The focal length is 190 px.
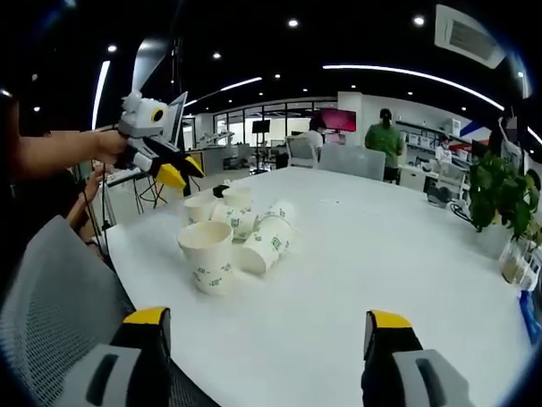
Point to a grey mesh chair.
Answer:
(51, 304)

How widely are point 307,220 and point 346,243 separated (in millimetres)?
137

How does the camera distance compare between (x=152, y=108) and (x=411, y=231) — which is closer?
(x=152, y=108)

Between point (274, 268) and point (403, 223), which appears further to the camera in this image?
point (403, 223)

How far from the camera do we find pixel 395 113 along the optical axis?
365.1cm

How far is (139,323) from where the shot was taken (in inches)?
2.43

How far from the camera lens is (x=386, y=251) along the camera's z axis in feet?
1.127

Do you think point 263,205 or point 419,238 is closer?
point 419,238

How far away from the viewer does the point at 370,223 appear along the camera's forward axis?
47.2 centimetres

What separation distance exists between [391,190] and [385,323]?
0.904 meters

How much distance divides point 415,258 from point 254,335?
1.174ft

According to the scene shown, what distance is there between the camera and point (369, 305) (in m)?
0.220

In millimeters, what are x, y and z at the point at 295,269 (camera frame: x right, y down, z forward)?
(43, 113, 308)

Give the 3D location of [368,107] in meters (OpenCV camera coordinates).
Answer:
(2.564, -2.536, 4.013)

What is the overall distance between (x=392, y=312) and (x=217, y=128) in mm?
5953

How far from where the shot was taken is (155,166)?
0.816 feet

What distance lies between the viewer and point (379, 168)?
104.5 cm

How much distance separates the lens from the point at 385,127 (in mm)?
1659
